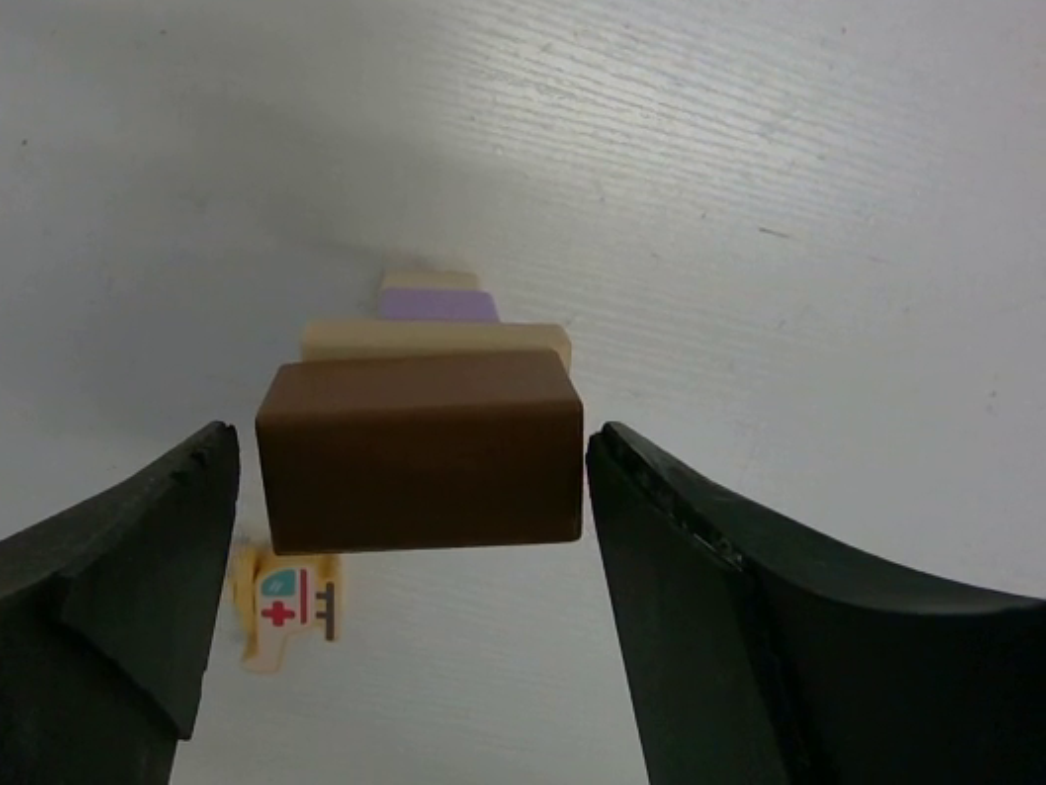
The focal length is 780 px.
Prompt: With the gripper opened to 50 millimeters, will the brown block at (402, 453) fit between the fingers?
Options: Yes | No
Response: Yes

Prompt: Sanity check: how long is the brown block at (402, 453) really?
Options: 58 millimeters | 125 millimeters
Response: 58 millimeters

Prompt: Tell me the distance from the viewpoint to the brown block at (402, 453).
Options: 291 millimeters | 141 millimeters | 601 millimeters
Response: 141 millimeters

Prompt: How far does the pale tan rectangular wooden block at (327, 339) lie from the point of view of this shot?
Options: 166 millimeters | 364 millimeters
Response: 166 millimeters

